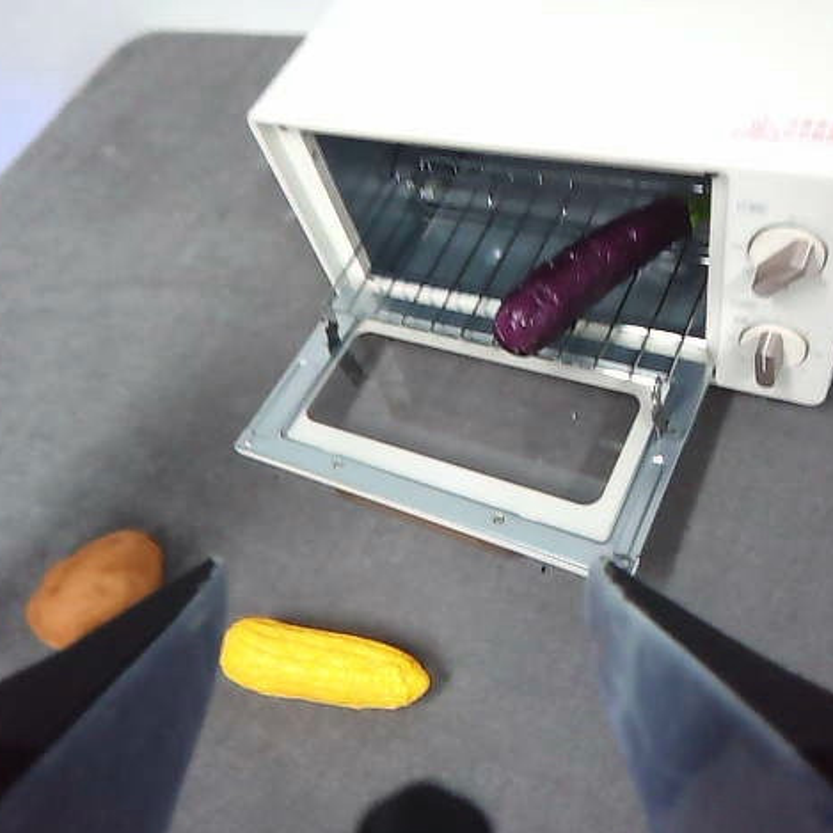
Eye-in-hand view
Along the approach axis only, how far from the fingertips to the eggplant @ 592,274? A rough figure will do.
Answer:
14 inches
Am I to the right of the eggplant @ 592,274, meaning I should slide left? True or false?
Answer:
false
